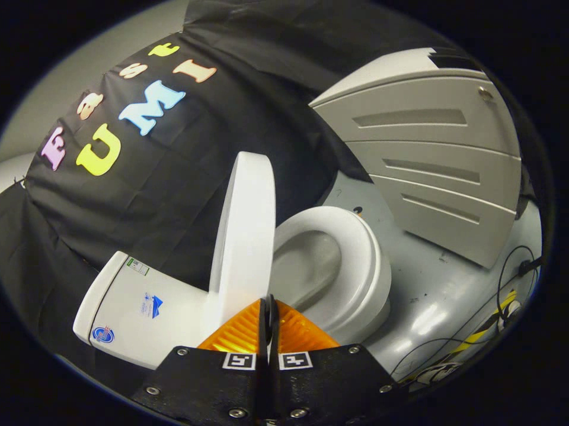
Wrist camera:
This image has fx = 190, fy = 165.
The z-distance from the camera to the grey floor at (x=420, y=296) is 15 in.
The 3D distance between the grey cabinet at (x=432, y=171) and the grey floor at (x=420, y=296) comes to 15 in.
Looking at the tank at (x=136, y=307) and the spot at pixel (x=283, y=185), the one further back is the spot at pixel (x=283, y=185).
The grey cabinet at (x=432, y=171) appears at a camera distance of 9 in.
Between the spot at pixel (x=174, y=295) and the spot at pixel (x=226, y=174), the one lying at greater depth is the spot at pixel (x=226, y=174).
